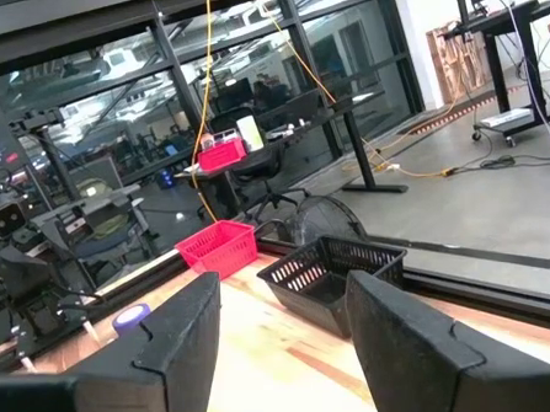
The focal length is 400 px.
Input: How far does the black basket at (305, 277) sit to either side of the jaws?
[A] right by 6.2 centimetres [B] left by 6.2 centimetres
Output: A
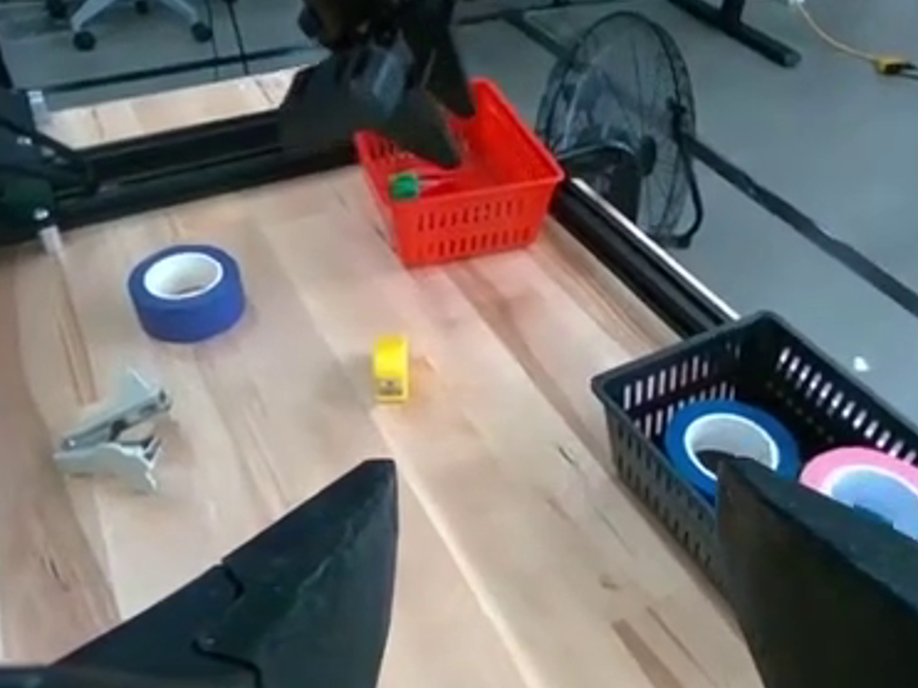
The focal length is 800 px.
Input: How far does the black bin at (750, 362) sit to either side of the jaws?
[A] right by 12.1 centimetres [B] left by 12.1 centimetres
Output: A
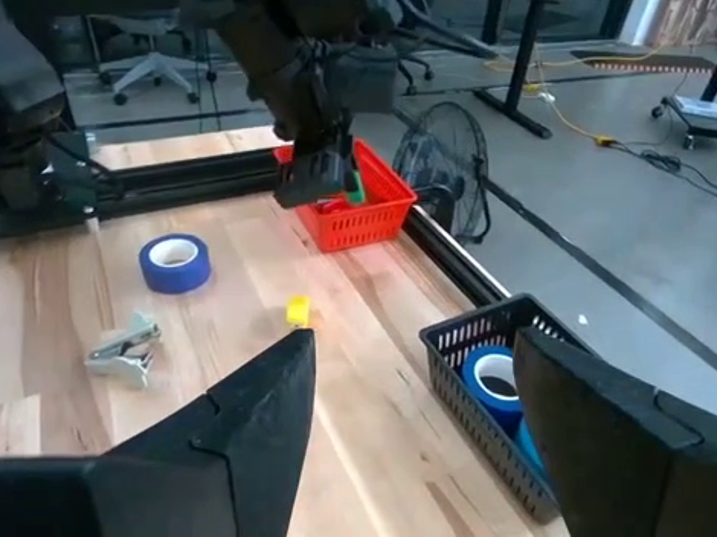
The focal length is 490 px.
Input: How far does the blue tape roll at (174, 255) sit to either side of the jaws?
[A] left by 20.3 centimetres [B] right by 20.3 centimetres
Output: A
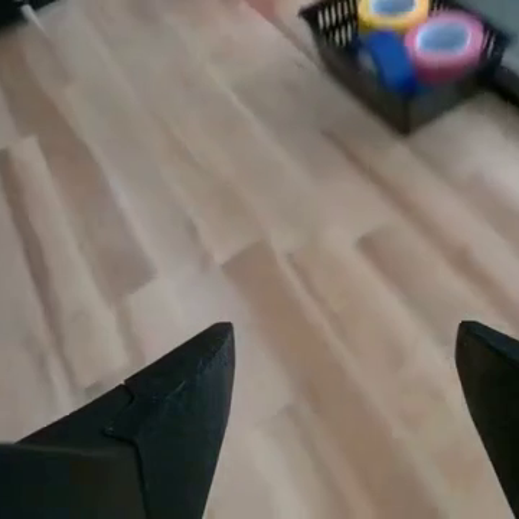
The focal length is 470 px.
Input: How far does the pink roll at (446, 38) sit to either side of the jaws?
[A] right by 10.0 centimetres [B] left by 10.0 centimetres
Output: A
